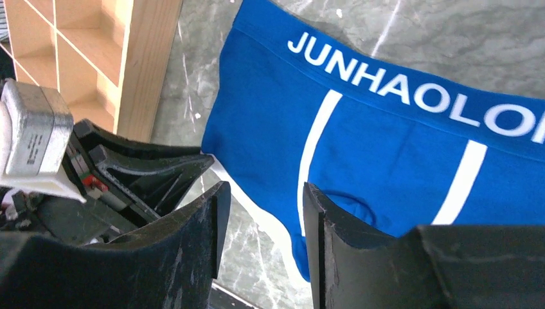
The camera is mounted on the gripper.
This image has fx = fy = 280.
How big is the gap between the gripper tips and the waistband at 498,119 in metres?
It measures 0.130 m.
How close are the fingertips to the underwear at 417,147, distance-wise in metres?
0.105 m in a straight line.
